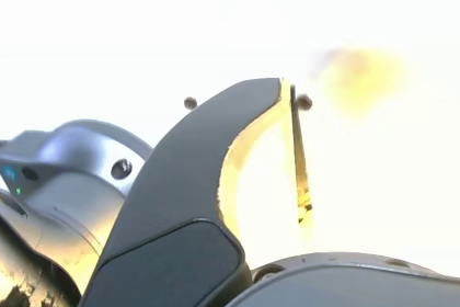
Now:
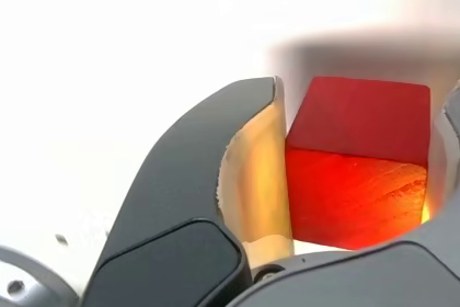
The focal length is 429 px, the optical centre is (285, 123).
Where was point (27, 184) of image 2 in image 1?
[175, 17]
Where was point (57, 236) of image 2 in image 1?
[187, 100]
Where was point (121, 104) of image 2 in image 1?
out of view
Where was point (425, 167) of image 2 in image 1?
out of view
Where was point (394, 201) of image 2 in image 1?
out of view
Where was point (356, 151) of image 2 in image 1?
out of view
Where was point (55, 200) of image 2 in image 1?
[206, 39]
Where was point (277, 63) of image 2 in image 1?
out of view
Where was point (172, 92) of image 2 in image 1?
out of view
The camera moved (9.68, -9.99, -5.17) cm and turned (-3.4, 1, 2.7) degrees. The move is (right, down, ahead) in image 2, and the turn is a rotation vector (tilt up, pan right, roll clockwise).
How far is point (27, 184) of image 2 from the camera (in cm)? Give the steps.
Same point in image 1: (175, 17)
Lens distortion: small
With the camera's turn undone = (175, 17) rotated by (3.4, -1, -2.7) degrees = (160, -5)
Shift in y = -5 - 184 = -189 px
Pixels from centre = -5 - 123 = -128 px
Depth = (focal length × move down - pixels from centre × move ahead) / shift = (429 × (-9.99) - (-128) × (-5.17)) / (-189) = (-4285.71 - 661.76) / (-189) = -4947.47 / (-189) = 26.2 cm
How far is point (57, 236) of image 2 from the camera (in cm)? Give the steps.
Same point in image 1: (187, 100)
Lens distortion: small
With the camera's turn undone = (187, 100) rotated by (3.4, -1, -2.7) degrees = (177, 79)
Shift in y = 79 - 236 = -157 px
Pixels from centre = 79 - 123 = -44 px
Depth = (focal length × move down - pixels from centre × move ahead) / shift = (429 × (-9.99) - (-44) × (-5.17)) / (-157) = (-4285.71 - 227.48) / (-157) = -4513.19 / (-157) = 28.7 cm
